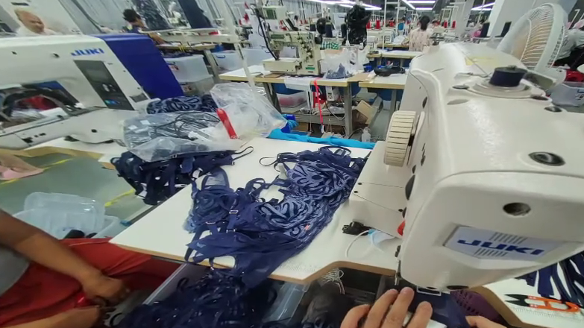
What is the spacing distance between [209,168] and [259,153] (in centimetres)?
15.6

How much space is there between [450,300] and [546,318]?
0.23 metres

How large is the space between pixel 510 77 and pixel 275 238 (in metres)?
0.42

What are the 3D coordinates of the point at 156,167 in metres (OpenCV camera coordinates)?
(-0.362, 0.026, 0.804)

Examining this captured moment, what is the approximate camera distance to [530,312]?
0.23 m

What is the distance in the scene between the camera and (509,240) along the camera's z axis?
86 millimetres

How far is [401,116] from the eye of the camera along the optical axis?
0.21 m

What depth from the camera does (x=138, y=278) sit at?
3.299 ft

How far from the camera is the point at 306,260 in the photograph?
0.42 meters

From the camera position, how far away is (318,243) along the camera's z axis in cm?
45.5

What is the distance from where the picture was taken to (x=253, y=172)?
0.74 metres

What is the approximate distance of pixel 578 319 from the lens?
0.21m

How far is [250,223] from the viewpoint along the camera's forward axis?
454 millimetres

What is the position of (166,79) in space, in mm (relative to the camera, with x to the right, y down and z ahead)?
(-505, -460, 1338)

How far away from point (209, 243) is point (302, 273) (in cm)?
19.5

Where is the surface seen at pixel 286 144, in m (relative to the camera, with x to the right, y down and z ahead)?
(-0.011, -0.082, 0.857)
